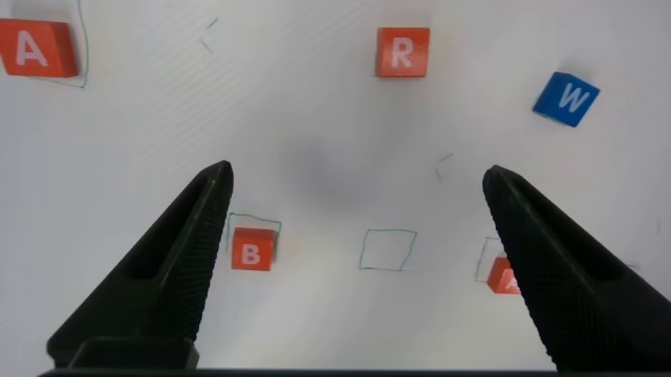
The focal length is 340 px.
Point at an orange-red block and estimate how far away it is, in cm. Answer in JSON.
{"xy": [402, 41], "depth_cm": 20.4}
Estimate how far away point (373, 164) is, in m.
0.25
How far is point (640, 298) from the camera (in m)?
0.07
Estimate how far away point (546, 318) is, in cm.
8.7
